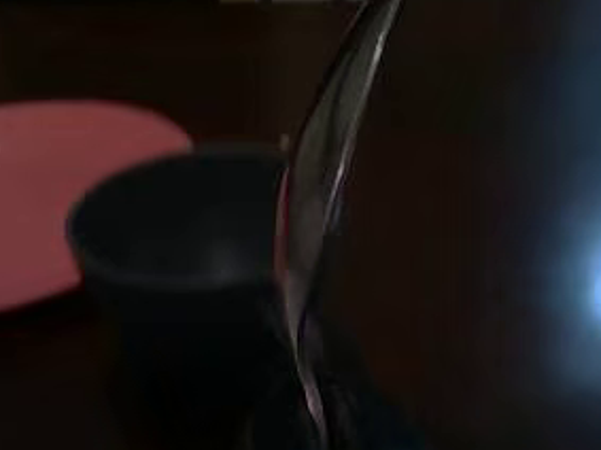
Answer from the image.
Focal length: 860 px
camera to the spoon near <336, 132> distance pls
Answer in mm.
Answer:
~97 mm.
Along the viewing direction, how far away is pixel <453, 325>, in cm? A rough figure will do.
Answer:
~34 cm.
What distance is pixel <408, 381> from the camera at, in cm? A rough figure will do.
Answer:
~32 cm.
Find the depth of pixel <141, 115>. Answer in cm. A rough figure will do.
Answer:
~48 cm.
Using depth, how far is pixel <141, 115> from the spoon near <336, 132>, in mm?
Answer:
~397 mm.
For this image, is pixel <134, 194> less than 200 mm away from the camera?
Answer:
No.
